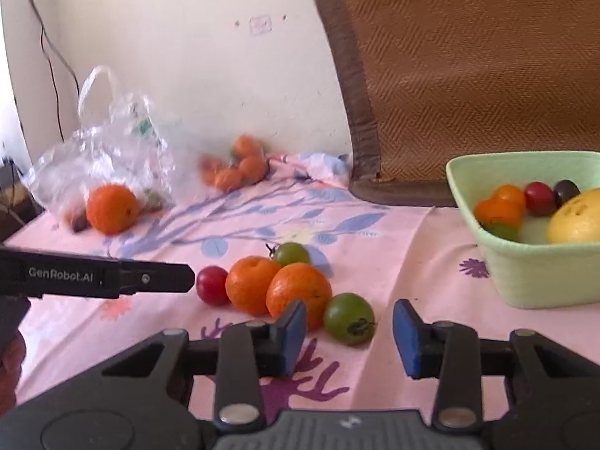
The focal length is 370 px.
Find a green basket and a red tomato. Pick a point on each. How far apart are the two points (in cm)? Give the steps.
Green basket: pixel (578, 279), depth: about 17.8 cm
Red tomato: pixel (212, 284), depth: about 24.4 cm
Offset in the image plane: about 22.5 cm
Depth offset = 24.4 - 17.8 = 6.6 cm
Distance = sqrt(offset in the image plane^2 + depth offset^2) = sqrt(22.5^2 + 6.6^2) = 23.4 cm
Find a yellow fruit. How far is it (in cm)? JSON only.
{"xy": [593, 216], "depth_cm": 18.1}
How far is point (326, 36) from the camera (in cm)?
42.2
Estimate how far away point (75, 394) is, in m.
0.050
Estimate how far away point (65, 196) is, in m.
0.430
